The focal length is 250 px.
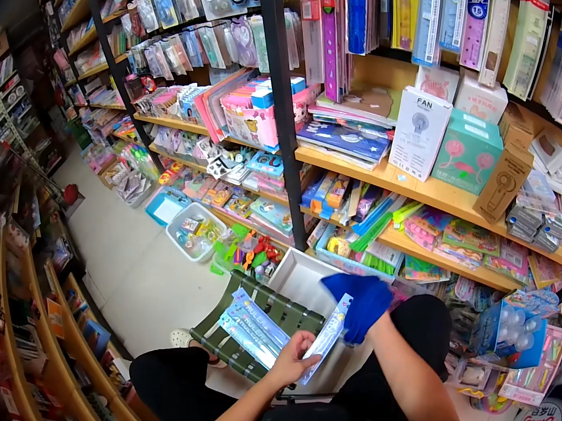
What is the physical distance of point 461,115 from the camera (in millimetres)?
391

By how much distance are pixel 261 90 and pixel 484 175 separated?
527mm

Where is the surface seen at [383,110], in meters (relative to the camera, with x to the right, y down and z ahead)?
(0.226, -0.227, 0.492)

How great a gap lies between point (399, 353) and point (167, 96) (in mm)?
1078

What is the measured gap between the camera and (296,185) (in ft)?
2.265

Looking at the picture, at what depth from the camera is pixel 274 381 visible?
0.357 m

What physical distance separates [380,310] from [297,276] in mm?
617

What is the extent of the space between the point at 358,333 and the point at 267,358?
271 millimetres

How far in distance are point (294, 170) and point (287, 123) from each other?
0.147m

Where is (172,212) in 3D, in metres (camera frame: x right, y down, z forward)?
(-0.611, 0.011, 1.294)

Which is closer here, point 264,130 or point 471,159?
point 471,159

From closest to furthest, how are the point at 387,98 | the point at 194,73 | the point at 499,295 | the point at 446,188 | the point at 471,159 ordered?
1. the point at 471,159
2. the point at 446,188
3. the point at 387,98
4. the point at 499,295
5. the point at 194,73

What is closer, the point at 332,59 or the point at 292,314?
the point at 332,59

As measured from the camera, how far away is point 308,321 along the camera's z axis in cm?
57.5

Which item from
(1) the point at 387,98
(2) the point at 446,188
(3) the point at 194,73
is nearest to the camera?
(2) the point at 446,188

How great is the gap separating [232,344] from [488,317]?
0.778 metres

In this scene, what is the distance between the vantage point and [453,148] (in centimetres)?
39.5

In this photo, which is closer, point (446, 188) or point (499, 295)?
point (446, 188)

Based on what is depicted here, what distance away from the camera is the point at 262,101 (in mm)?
500

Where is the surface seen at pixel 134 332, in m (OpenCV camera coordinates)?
(-0.742, 0.588, 0.956)

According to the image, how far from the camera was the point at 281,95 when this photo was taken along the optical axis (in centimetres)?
46.7

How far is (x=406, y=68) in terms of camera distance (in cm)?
52.4

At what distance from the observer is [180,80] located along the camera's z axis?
106.6 centimetres
